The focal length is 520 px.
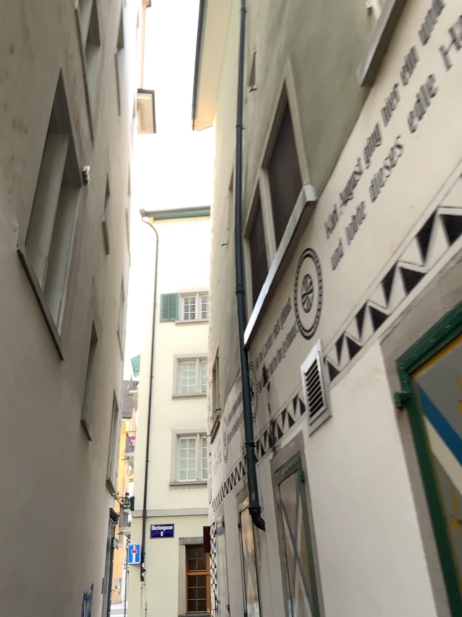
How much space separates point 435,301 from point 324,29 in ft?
7.96

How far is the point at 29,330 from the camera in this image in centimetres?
356

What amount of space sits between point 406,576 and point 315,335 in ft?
5.80

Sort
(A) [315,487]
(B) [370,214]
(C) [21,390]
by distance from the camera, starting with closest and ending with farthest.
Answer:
(B) [370,214], (C) [21,390], (A) [315,487]

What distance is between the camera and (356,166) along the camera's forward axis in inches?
120

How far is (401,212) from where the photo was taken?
2.43 m

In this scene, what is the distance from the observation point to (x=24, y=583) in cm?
390

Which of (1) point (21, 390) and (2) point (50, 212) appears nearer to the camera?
(1) point (21, 390)

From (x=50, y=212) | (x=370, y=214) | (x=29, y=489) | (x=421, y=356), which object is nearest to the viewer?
(x=421, y=356)

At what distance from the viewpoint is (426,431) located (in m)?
2.17

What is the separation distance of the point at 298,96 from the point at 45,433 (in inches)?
138

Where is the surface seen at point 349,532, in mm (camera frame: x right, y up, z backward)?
(688, -1326, -3039)

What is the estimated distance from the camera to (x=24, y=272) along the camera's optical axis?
11.5 ft

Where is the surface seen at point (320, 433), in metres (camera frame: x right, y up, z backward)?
(0.62, -0.90, -3.66)

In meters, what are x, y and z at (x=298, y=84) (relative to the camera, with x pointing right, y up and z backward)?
(0.52, 1.72, -4.01)

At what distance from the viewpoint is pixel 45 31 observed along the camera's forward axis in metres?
3.79

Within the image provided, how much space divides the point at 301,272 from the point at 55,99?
2510 millimetres

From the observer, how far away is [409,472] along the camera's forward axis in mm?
2301

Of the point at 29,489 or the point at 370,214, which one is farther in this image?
the point at 29,489

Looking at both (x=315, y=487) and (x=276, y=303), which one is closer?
(x=315, y=487)

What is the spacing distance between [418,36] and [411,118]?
352 mm

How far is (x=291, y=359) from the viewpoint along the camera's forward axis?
4.41 m

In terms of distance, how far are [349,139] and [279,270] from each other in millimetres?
1857
